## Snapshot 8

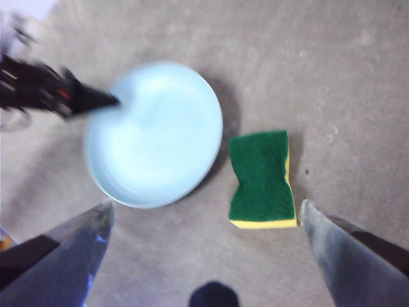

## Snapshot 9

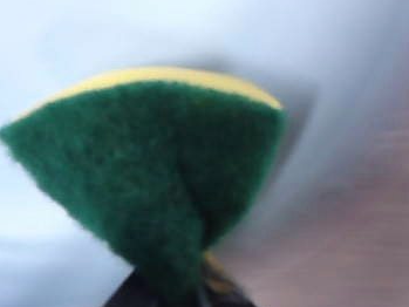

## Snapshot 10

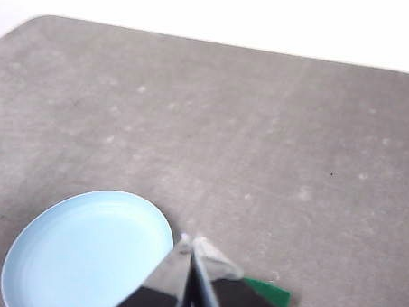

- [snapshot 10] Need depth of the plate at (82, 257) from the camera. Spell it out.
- forty-nine centimetres
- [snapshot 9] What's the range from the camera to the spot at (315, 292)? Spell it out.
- twenty-seven centimetres
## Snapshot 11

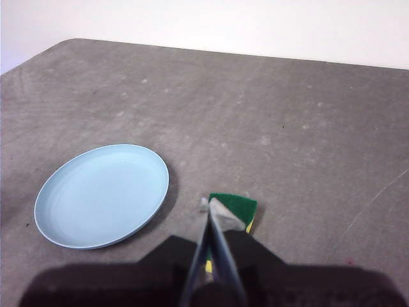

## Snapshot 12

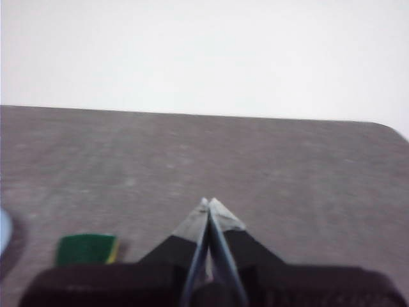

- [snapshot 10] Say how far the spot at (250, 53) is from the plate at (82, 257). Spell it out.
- fifty-three centimetres
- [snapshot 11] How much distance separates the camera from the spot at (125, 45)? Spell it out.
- ninety-two centimetres
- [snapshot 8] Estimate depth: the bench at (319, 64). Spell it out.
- thirty-seven centimetres
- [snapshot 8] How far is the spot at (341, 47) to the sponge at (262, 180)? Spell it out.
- twenty centimetres
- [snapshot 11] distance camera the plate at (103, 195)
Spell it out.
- forty-six centimetres
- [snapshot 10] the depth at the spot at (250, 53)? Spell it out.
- eighty-three centimetres
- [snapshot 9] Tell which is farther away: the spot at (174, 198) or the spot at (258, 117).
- the spot at (258, 117)
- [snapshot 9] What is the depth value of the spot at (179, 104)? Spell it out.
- thirteen centimetres
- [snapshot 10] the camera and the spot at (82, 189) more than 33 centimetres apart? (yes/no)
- yes
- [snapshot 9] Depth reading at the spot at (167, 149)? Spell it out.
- twelve centimetres
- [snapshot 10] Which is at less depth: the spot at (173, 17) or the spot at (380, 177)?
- the spot at (380, 177)
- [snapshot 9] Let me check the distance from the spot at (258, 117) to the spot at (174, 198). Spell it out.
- three centimetres
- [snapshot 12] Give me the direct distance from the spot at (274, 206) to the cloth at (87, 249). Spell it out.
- twenty-nine centimetres
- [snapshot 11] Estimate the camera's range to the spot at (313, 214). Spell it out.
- forty-one centimetres
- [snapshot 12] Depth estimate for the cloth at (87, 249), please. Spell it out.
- thirty-five centimetres
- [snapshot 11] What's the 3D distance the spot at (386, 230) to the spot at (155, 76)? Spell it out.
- sixty-one centimetres
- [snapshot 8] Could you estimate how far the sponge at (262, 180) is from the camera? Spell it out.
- thirty centimetres
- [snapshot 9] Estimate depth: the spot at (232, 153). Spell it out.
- thirteen centimetres
